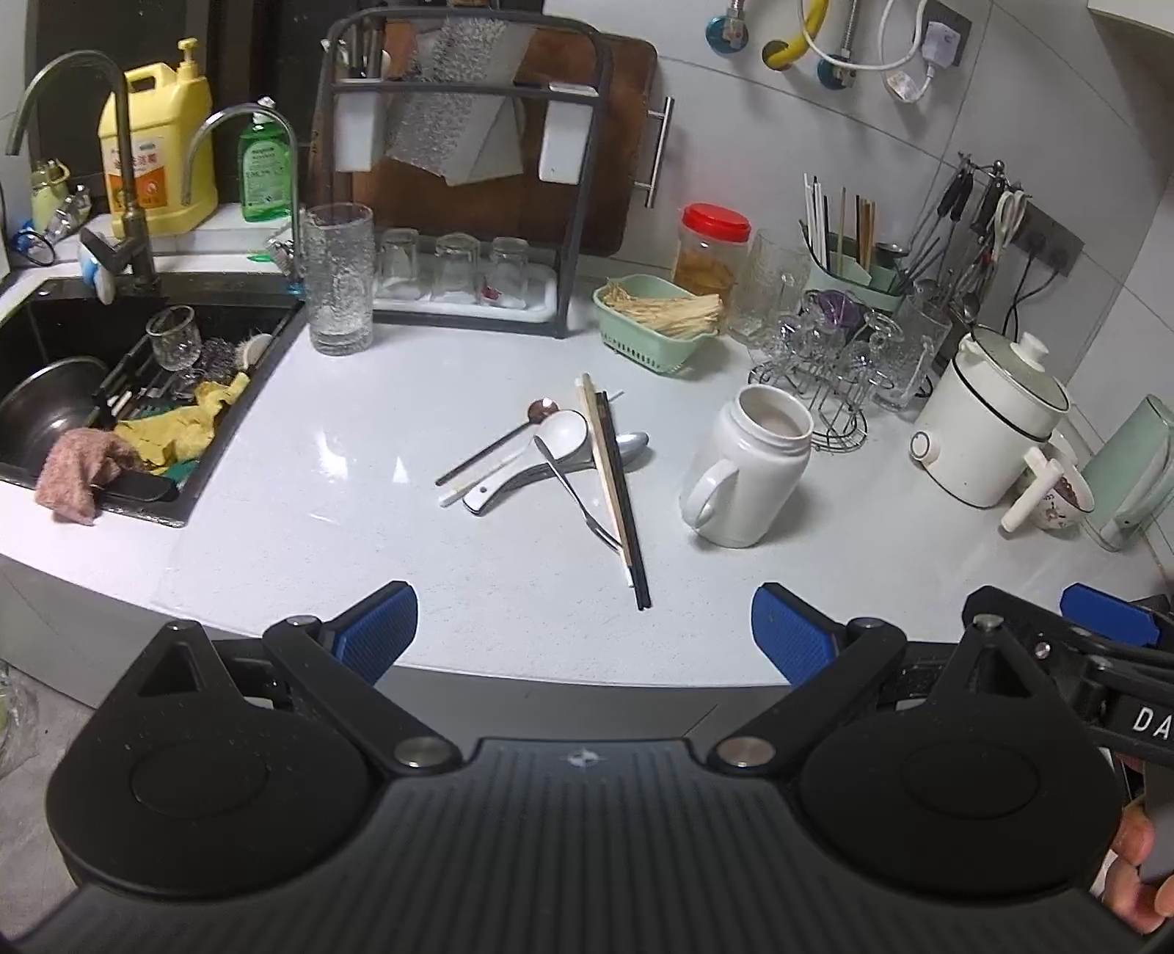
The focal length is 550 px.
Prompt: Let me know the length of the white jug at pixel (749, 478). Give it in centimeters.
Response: It comes to about 14.6 centimetres.

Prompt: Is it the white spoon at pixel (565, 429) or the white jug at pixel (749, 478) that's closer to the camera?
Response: The white jug sits closer.

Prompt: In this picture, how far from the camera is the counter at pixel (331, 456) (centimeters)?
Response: Roughly 46.4 centimetres from the viewpoint.

